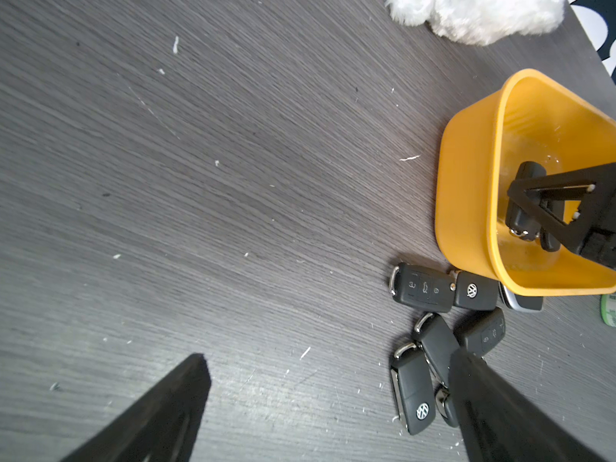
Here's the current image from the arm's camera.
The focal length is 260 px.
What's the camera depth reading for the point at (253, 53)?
17.7 centimeters

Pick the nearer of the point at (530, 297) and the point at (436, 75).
the point at (436, 75)

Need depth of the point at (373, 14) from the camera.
21.0 centimeters

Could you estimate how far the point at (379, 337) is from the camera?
21.8 centimeters

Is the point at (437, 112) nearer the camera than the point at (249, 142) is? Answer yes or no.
no

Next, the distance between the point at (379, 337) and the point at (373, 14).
25.7 centimeters

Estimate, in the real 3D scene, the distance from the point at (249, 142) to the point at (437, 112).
18.3 centimeters

